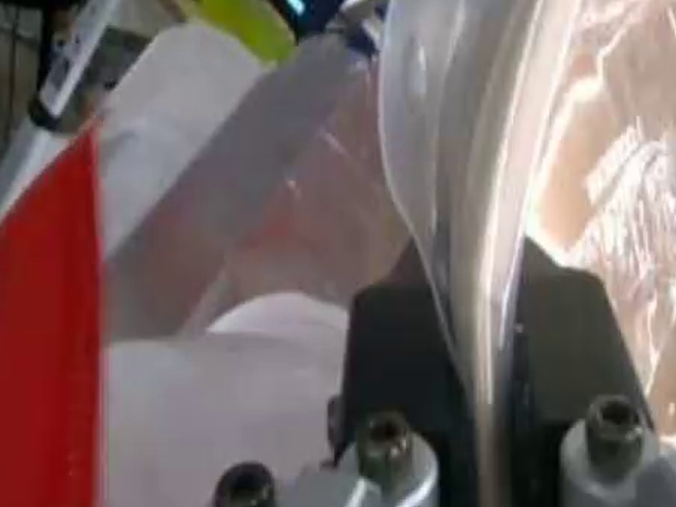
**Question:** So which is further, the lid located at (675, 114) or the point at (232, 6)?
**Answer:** the point at (232, 6)

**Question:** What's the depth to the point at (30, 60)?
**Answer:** about 201.3 cm

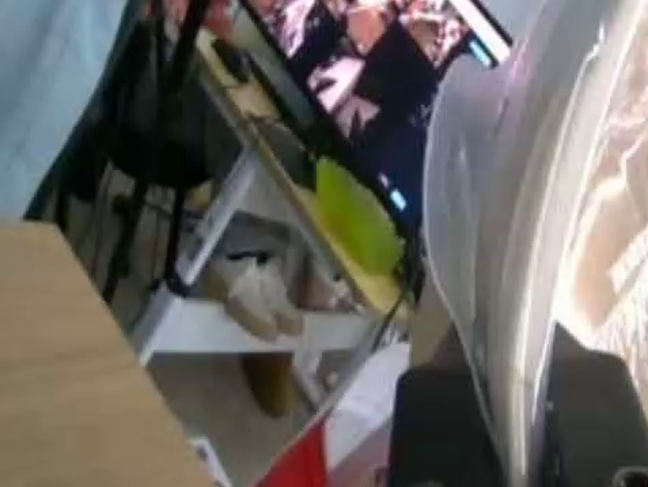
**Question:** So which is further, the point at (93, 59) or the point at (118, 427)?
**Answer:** the point at (93, 59)

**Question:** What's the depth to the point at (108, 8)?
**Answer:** about 87.3 cm

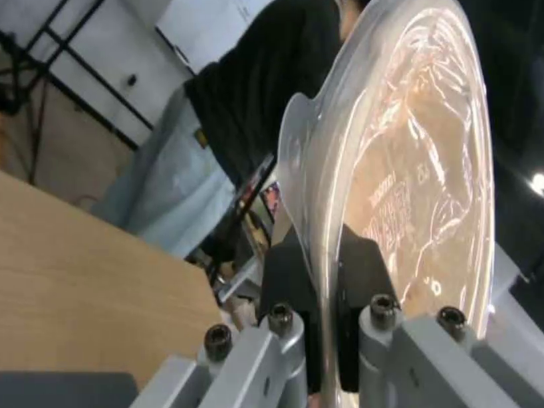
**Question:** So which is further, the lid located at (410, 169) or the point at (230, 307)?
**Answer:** the point at (230, 307)

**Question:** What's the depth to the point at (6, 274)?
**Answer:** about 44.1 cm

